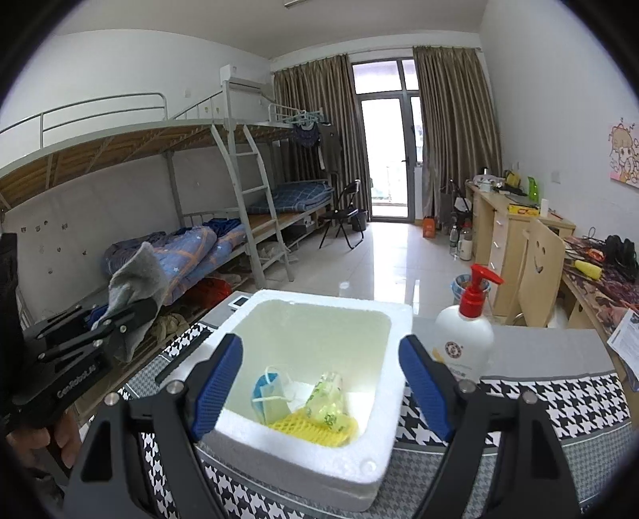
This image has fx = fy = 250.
Input: Depth ordering question: the point at (452, 407) in front of the point at (405, 72) relative to the camera? (yes/no)
Output: Yes
Input: What's the distance from my viewpoint to the point at (389, 142), in metres?
Output: 3.15 m
Input: Please tell me the depth of the point at (227, 183) as seen from the camera. I need it in metres.
Output: 2.88 m
Input: The point at (434, 234) and the point at (227, 183): distance, in metres?
Output: 2.75 m
Input: Say whether the point at (188, 180) sits closer to the lens than the point at (434, 234) does. (yes/no)
Output: Yes
Input: If I'm looking through this camera, how far away is the point at (202, 179), in metres?
Output: 2.52 m
